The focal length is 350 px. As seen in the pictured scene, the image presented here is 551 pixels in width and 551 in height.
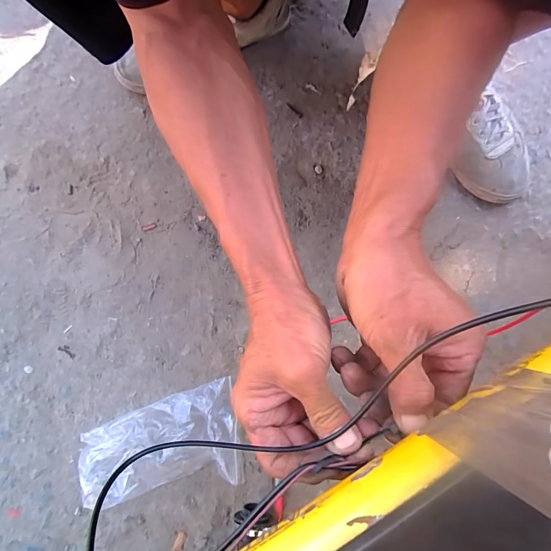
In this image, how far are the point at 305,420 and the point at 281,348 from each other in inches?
2.67

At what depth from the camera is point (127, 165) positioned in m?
0.51

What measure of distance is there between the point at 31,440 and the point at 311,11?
0.72 m

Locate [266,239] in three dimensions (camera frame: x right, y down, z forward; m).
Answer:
(-0.008, -0.026, 0.276)

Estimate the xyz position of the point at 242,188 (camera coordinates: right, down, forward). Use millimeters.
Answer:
(-28, -66, 282)

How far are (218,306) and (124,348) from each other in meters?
0.13

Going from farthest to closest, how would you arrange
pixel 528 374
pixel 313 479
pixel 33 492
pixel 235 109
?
pixel 33 492 > pixel 235 109 > pixel 313 479 > pixel 528 374

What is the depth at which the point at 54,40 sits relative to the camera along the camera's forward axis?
1.776 feet

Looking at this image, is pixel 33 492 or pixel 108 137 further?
pixel 108 137

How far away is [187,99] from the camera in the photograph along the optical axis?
28.5 cm

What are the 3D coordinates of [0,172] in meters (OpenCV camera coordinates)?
(-0.395, -0.145, 0.492)

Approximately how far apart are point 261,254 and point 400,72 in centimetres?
17.9

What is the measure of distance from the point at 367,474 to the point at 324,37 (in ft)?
2.01

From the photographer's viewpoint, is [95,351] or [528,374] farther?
[95,351]

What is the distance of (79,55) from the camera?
54.2 cm

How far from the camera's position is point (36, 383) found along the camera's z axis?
1.358 ft

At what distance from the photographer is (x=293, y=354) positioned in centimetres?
22.9

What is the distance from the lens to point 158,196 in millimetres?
498

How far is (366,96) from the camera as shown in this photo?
556 mm

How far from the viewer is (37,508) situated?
0.37 meters

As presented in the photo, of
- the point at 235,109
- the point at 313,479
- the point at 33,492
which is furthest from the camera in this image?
the point at 33,492

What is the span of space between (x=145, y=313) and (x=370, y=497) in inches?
14.52

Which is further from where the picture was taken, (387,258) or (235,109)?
(235,109)
